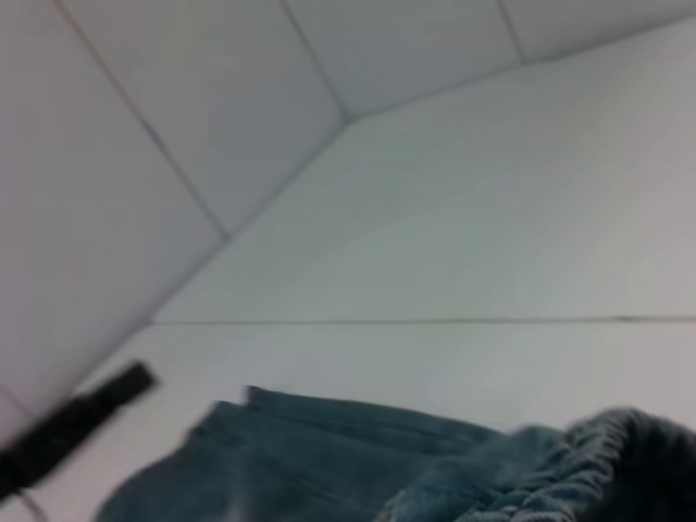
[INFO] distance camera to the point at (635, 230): 54.3cm
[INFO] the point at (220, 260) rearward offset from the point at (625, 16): 14.6cm
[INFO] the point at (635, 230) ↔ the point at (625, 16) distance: 47.5cm
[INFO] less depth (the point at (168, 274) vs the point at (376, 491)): the point at (376, 491)
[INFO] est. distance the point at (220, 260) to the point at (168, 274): 8.8cm
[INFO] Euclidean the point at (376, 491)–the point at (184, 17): 79.3cm
